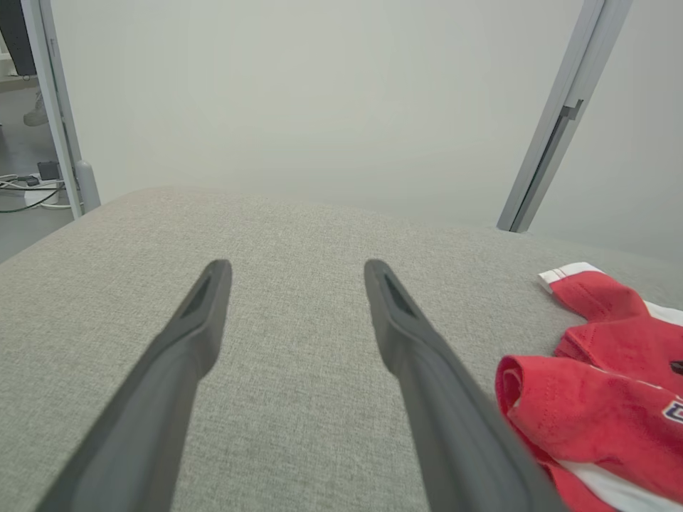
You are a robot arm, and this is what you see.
When the point at 187,270 and the point at 247,109 are compared by camera distance, the farther is the point at 247,109.
The real-world distance between the point at 8,32 and the point at 671,19 is approximately two thousand twelve millimetres.
With the point at 330,394 set to zero depth, the point at 671,19 sits at three hundred twenty-eight millimetres.
